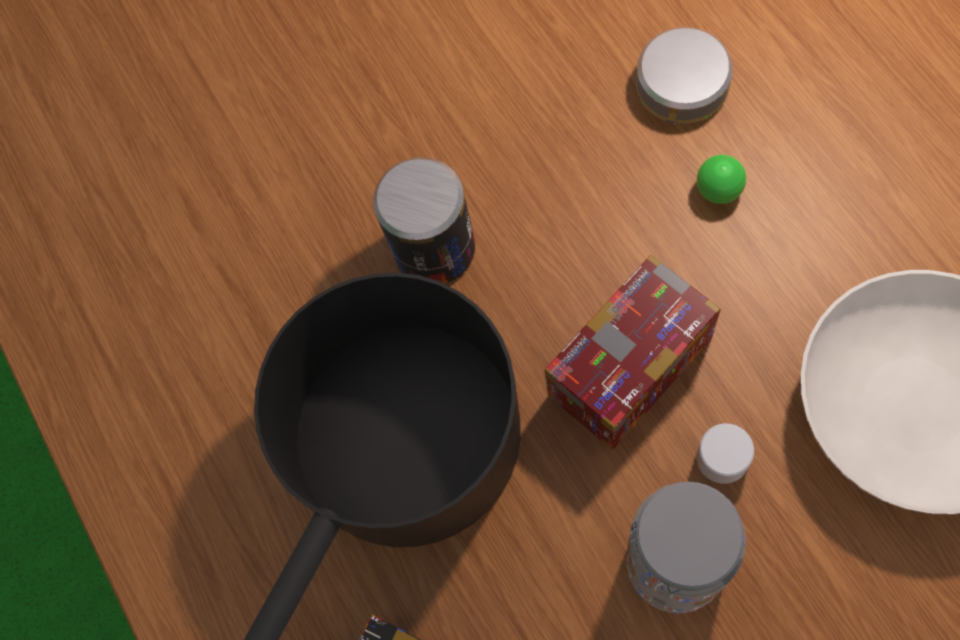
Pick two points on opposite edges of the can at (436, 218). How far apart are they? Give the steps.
True size ≈ 7.0 cm
Edges: (383, 232), (467, 211)
Size in pixels = √((467 - 383)² + (232 - 211)²) = 87 px
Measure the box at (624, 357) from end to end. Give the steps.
True size ≈ 14.2 cm
Edges: (572, 416), (689, 285)
Size in pixels = √((689 - 572)² + (416 - 285)²) = 176 px
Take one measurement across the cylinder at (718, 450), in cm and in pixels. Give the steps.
True size ≈ 4.1 cm
Edges: (701, 441), (748, 465)
Size in pixels = √((748 - 701)² + (465 - 441)²) = 53 px
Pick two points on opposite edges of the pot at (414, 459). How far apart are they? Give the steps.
True size ≈ 19.7 cm
Edges: (263, 453), (515, 464)
Size in pixels = √((515 - 263)² + (464 - 453)²) = 252 px
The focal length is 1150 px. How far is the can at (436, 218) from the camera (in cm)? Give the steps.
Distance from the camera = focal length · true size / size in pixels = 1150 · 7.0 / 87 = 92.5 cm
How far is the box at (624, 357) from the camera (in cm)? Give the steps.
Distance from the camera = focal length · true size / size in pixels = 1150 · 14.2 / 176 = 92.8 cm
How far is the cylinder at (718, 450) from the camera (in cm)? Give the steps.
Distance from the camera = focal length · true size / size in pixels = 1150 · 4.1 / 53 = 89.0 cm
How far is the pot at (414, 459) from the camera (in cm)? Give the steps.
Distance from the camera = focal length · true size / size in pixels = 1150 · 19.7 / 252 = 89.9 cm
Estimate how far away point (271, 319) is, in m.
1.022
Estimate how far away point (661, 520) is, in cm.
78.9
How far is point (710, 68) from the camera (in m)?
1.025
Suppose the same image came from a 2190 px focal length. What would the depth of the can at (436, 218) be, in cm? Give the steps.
Distance from the camera = focal length · true size / size in pixels = 2190 · 7.0 / 87 = 176.2 cm
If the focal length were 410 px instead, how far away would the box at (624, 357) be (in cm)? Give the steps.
Distance from the camera = focal length · true size / size in pixels = 410 · 14.2 / 176 = 33.1 cm
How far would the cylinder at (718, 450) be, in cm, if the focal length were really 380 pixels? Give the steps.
Distance from the camera = focal length · true size / size in pixels = 380 · 4.1 / 53 = 29.4 cm
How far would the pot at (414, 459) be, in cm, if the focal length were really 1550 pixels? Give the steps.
Distance from the camera = focal length · true size / size in pixels = 1550 · 19.7 / 252 = 121.2 cm
